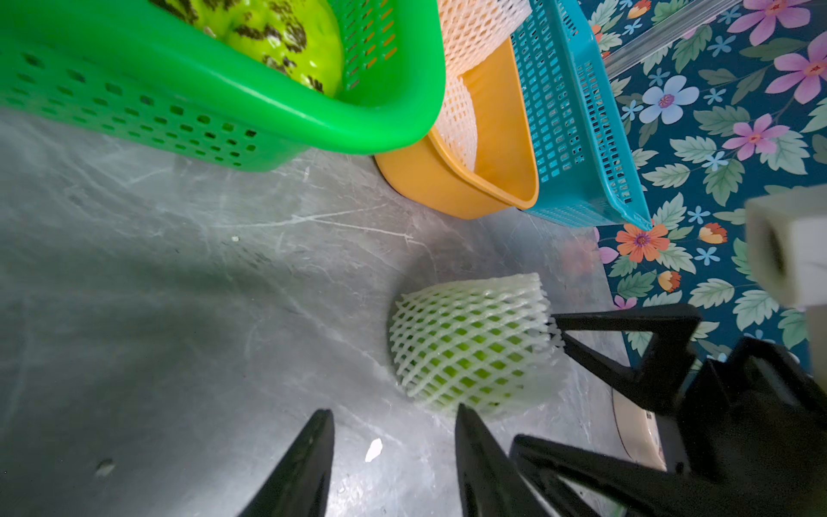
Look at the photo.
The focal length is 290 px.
Query: For a straight-on approach to the bare green custard apple at (285, 33), what lateral and vertical repositioning does the gripper need first? (Unit: metres) No need to be exact.
Result: 0.04 to the left, then 0.11 up
Query: How far past the fingertips, in the pointing direction, is the bare green custard apple at (285, 33)? (Unit: metres) No need to be exact. Digits only.
Result: 0.07
Query: Say how far the tool tip is from the green basket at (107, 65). (Unit: metres) No need to be exact. Digits only.
Result: 0.11
